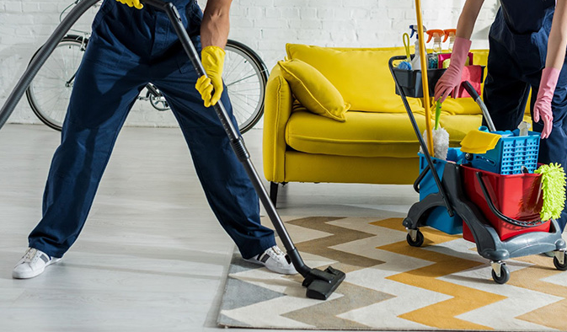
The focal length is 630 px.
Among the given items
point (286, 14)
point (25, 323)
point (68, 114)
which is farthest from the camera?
point (286, 14)

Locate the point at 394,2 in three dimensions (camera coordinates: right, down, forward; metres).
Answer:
(0.89, -1.31, 5.05)

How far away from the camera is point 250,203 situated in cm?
213

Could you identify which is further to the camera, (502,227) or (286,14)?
(286,14)

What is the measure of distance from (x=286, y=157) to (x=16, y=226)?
46.2 inches

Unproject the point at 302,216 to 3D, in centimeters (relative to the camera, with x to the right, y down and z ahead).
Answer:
(8, 22, 280)

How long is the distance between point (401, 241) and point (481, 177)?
1.69 feet

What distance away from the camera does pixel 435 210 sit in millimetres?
2291

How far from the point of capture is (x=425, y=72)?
7.02 feet

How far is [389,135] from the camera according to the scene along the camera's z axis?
110 inches

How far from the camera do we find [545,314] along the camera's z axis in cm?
179

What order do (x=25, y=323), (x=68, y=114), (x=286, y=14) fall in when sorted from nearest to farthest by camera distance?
1. (x=25, y=323)
2. (x=68, y=114)
3. (x=286, y=14)

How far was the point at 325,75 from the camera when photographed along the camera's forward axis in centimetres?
341

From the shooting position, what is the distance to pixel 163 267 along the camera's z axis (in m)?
2.14

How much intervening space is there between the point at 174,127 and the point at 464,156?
11.4 feet

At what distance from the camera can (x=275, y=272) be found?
2.09m

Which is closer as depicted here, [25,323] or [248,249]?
[25,323]

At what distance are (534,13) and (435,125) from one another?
50 cm

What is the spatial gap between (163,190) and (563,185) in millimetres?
1925

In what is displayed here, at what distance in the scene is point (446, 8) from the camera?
5087 millimetres

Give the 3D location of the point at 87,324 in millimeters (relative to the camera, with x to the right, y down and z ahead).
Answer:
(-525, 425, 1686)

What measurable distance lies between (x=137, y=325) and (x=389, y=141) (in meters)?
1.50

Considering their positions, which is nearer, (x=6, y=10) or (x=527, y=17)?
(x=527, y=17)
